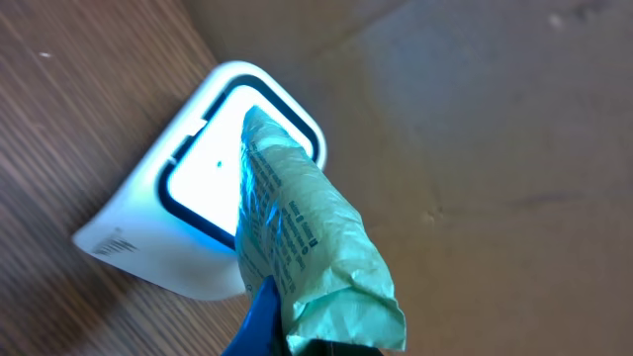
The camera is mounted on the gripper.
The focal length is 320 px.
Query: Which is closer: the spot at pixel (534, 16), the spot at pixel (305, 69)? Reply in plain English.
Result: In the comparison between the spot at pixel (534, 16) and the spot at pixel (305, 69), the closer to the camera is the spot at pixel (534, 16).
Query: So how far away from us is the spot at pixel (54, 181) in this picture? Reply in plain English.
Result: Looking through the camera, the spot at pixel (54, 181) is about 17.4 cm away.
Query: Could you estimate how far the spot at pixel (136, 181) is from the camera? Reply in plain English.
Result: Looking through the camera, the spot at pixel (136, 181) is about 14.3 cm away.
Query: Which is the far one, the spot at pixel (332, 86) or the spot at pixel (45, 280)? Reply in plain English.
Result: Depth comparison of the spot at pixel (332, 86) and the spot at pixel (45, 280): the farther is the spot at pixel (332, 86).
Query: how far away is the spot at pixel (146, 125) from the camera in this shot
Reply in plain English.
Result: Relative to the camera, the spot at pixel (146, 125) sits at a depth of 21.6 cm.
